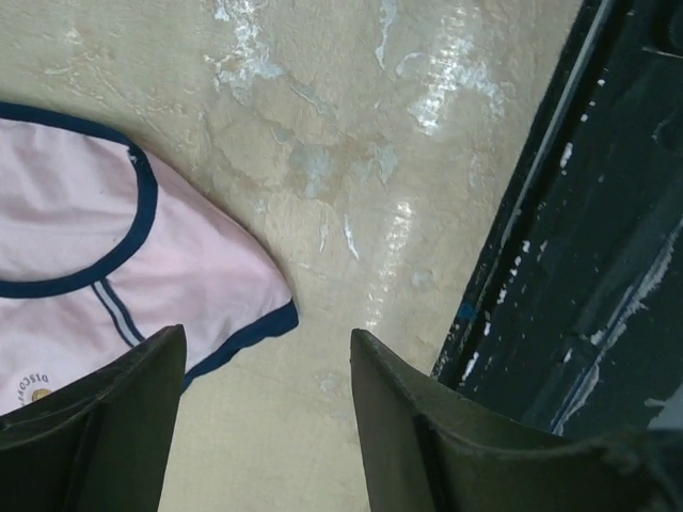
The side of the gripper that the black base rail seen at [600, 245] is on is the right.
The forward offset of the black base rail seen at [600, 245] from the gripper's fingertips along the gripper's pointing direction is 6.4 cm.
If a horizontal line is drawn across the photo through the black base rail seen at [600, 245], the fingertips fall below it.
